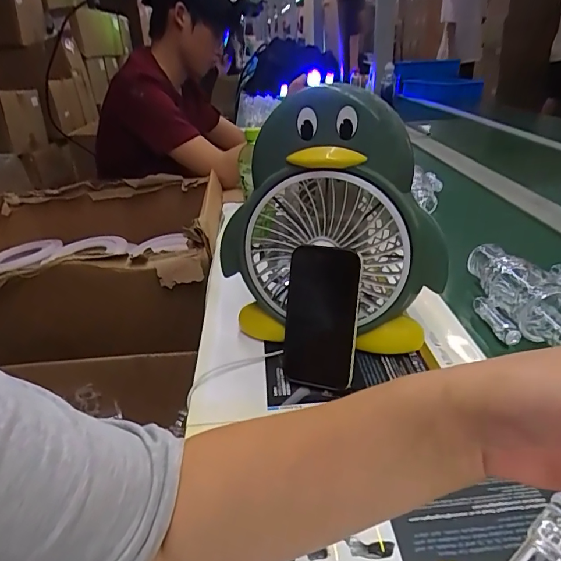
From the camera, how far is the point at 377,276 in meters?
0.496

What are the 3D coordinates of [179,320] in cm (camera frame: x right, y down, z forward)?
(-17.7, 7.1, 78.6)

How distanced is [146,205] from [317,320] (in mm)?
673

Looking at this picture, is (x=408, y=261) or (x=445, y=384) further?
(x=408, y=261)

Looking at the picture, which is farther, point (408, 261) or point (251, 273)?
point (251, 273)

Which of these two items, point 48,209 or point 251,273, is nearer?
point 251,273

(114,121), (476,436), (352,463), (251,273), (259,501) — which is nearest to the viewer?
(476,436)

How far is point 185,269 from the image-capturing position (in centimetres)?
79.4

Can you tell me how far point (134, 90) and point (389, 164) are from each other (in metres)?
0.809

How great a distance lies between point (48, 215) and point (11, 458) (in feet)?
3.594

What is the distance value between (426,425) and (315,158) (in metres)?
0.322

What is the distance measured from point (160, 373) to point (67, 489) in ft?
1.837

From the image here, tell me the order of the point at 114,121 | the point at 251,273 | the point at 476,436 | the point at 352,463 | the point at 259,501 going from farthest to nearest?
the point at 114,121 > the point at 251,273 > the point at 259,501 > the point at 352,463 > the point at 476,436

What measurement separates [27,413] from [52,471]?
3.3cm

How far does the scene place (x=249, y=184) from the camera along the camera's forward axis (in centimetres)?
79.3

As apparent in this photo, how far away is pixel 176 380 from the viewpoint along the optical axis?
77.6cm

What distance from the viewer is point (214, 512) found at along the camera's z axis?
0.264 meters

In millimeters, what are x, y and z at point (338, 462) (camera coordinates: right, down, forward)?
(31, 95, 234)

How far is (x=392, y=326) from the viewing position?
20.64 inches

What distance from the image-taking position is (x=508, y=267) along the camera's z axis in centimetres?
59.7

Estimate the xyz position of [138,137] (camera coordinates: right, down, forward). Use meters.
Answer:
(-0.358, -0.361, 1.126)

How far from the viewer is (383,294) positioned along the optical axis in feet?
1.662

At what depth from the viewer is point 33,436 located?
23.2 cm
